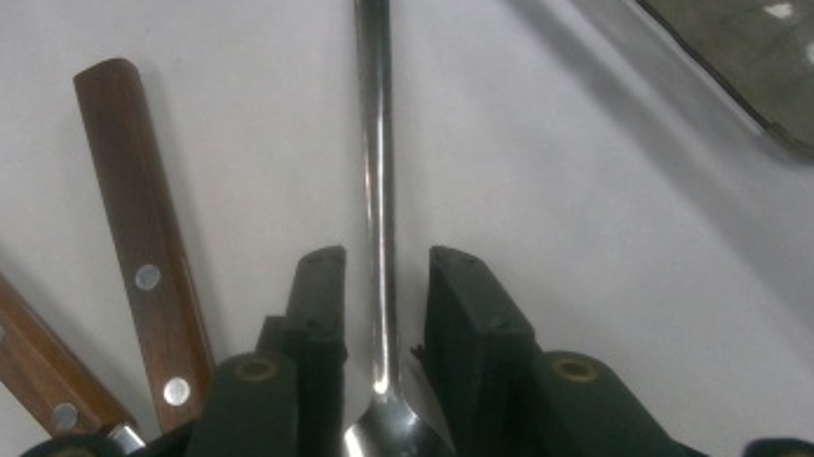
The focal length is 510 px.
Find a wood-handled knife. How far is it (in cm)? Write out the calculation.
Position in the image: (109, 83)
Endpoints: (118, 250), (179, 235)
Apparent span = √((179 − 118)² + (250 − 235)²) = 63 px
Real span ≈ 1.5 cm
Distance = focal length × real span / apparent span = 510 × 1.5 / 63 = 12.1 cm
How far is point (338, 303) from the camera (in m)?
0.080
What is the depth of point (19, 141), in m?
0.142
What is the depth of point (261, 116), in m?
0.135
